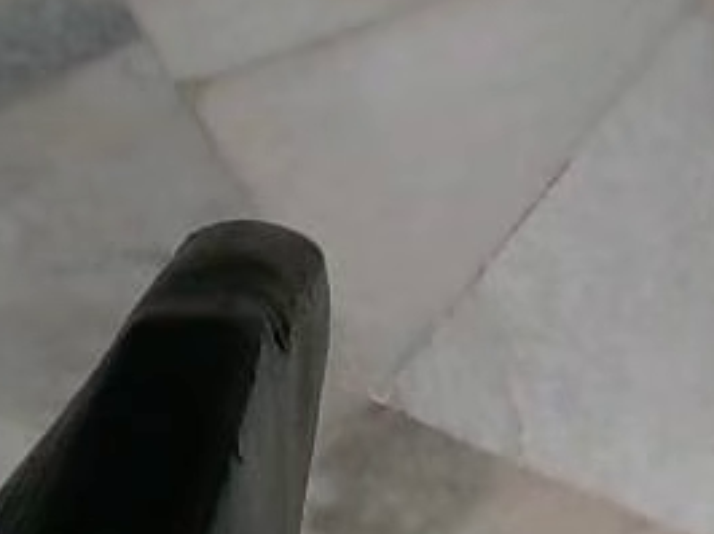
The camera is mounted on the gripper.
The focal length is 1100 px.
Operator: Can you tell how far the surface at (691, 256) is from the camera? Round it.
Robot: 64 cm
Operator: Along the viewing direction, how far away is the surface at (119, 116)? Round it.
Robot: 74 cm
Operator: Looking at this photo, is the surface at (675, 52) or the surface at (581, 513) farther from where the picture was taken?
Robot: the surface at (581, 513)
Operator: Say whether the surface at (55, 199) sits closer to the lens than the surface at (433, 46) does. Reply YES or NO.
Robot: NO
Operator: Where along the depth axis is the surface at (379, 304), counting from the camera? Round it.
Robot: 72 cm
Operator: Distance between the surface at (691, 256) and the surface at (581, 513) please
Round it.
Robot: 19 cm
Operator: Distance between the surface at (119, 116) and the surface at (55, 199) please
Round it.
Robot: 8 cm
